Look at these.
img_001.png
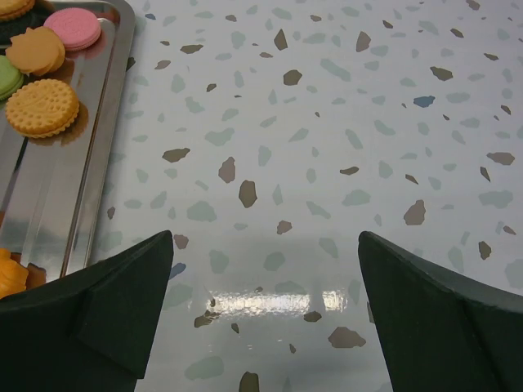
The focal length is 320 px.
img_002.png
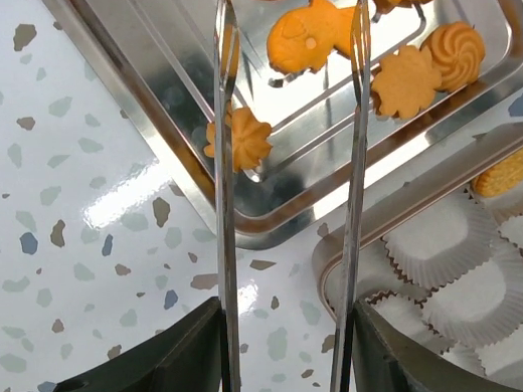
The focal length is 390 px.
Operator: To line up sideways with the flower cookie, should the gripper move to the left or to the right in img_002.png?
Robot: Right
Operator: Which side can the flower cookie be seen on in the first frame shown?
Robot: Left
